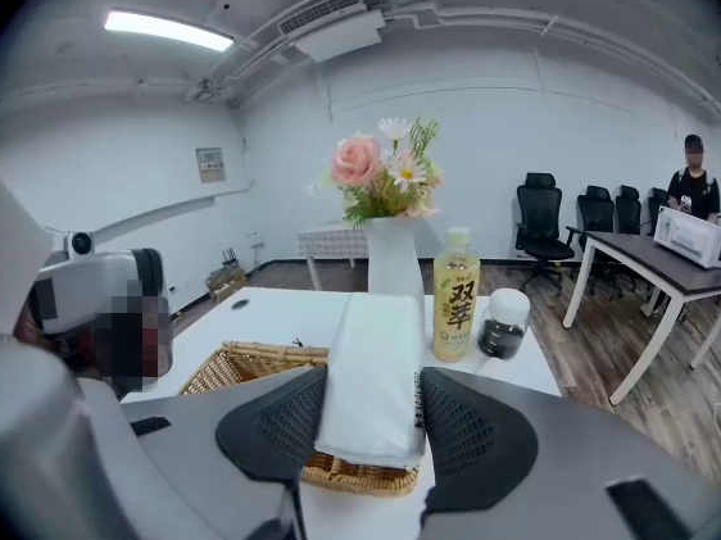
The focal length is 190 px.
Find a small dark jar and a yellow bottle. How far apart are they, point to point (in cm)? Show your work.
Small dark jar: at (503, 323), depth ≈ 24.6 cm
Yellow bottle: at (453, 296), depth ≈ 22.7 cm
Offset across the image ≈ 10.1 cm
Depth offset = 24.6 - 22.7 = 1.9 cm
Distance = sqrt(offset across the image^2 + depth offset^2) = sqrt(10.1^2 + 1.9^2) = 10.3 cm
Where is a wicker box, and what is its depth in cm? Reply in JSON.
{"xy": [240, 364], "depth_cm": 24.8}
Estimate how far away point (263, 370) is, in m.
0.243
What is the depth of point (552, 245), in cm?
148.4
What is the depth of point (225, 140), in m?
2.189
